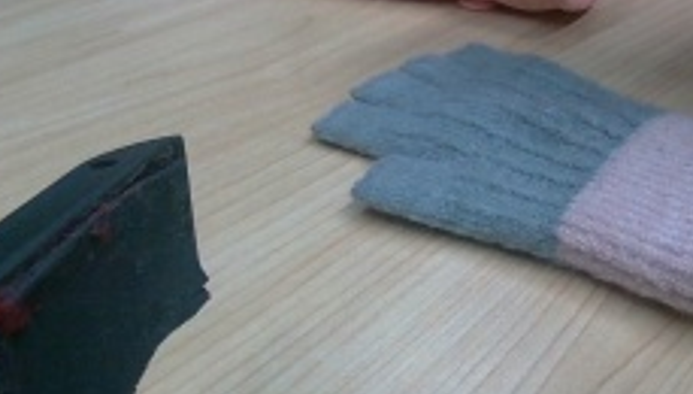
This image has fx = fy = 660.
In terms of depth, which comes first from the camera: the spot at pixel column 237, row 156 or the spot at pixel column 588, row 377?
the spot at pixel column 588, row 377
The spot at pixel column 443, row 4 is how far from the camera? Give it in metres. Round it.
roughly 0.35 m
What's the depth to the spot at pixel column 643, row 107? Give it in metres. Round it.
roughly 0.23 m
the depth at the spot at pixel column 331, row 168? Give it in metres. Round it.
roughly 0.23 m
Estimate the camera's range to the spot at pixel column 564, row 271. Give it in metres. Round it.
roughly 0.18 m
